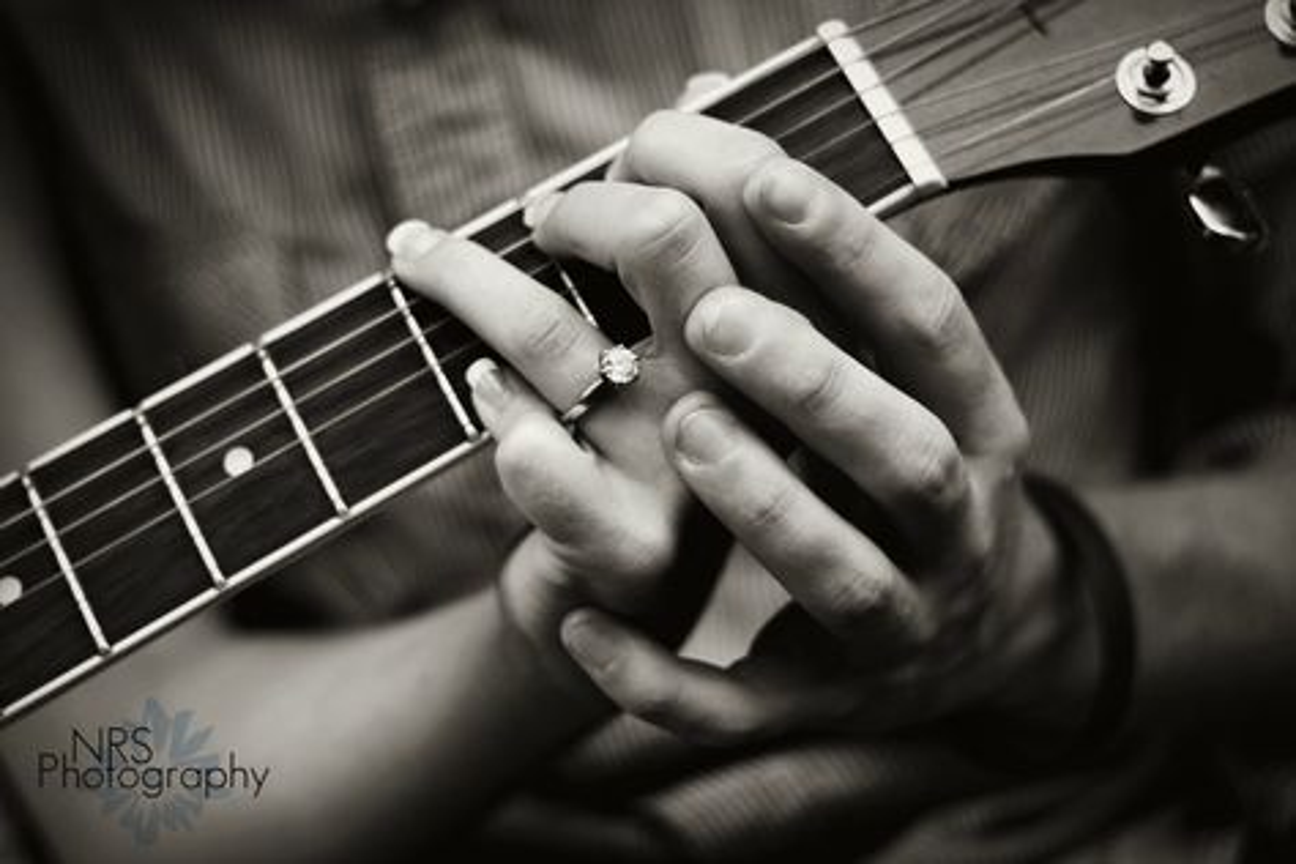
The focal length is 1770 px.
What's the distance from my viewpoint to the tuning peg at (1226, 211)?
a. 27.9 centimeters b. 44.2 centimeters
Answer: b.
How far off is the fret wire at (66, 567) from whoever took this picture?
a. 100.3 centimeters b. 21.5 centimeters c. 46.5 centimeters d. 10.0 centimeters
Answer: c.
Find the true width of the tuning peg at (1226, 211). I need it in centimetres.
Answer: 1.5 centimeters
Whats the length of the fret wire at (66, 567)
a. 10.9 centimeters b. 5.1 centimeters
Answer: b.
